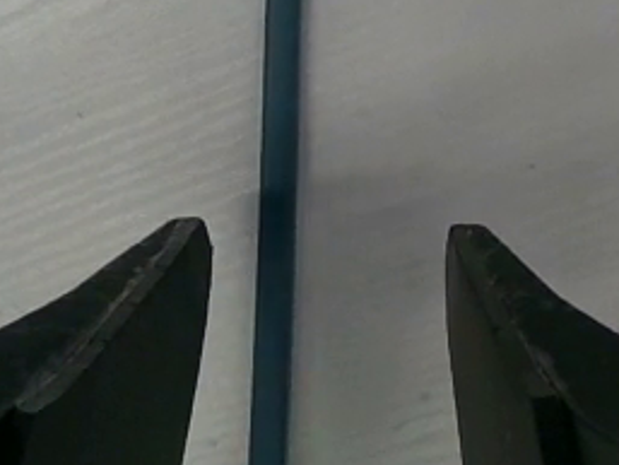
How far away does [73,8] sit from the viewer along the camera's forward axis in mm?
158

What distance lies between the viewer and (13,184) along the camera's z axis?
0.168 metres

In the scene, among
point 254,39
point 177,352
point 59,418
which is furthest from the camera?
point 254,39

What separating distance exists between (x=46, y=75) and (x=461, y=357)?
0.283 feet

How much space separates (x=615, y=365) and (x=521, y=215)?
0.075 m

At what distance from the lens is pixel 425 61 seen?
15.5 centimetres

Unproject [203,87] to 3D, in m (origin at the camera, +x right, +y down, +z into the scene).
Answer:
(-0.018, -0.025, 0.160)

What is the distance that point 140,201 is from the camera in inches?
6.58

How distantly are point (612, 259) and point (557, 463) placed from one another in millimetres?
100

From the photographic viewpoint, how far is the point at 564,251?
0.162 meters

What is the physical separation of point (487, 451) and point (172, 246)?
2.08 inches

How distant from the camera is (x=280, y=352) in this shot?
172mm

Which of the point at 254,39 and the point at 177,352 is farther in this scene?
the point at 254,39

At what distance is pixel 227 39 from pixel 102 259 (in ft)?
0.150

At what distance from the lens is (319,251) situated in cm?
16.7

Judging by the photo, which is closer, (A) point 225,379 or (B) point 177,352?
(B) point 177,352

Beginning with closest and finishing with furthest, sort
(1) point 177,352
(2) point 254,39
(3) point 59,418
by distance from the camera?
1. (3) point 59,418
2. (1) point 177,352
3. (2) point 254,39

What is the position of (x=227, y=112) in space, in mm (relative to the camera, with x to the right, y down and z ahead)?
(-14, -21, 161)

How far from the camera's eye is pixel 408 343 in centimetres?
17.0

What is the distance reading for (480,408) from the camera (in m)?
0.110

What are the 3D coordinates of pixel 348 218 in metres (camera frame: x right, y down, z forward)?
(0.007, -0.003, 0.164)
